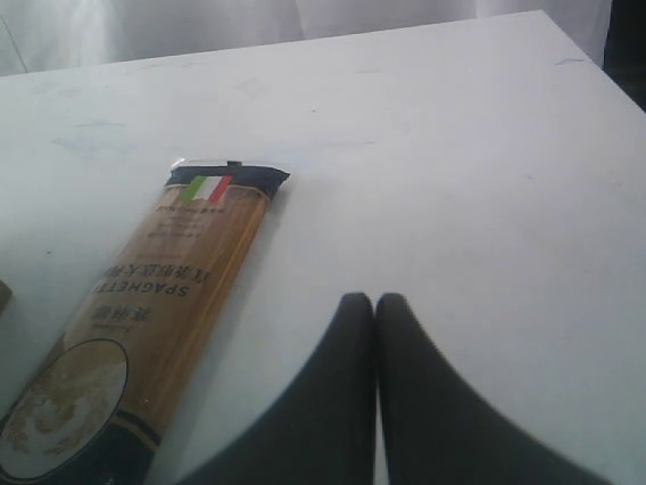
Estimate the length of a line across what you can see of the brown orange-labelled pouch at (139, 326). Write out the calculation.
Physical size ~ 7.5 cm
Edges: (85, 301), (198, 354)
Size in the image = sqrt((198 - 85)**2 + (354 - 301)**2) = 125 px
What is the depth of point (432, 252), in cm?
37.9
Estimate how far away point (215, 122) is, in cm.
55.4
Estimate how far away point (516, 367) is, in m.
0.302
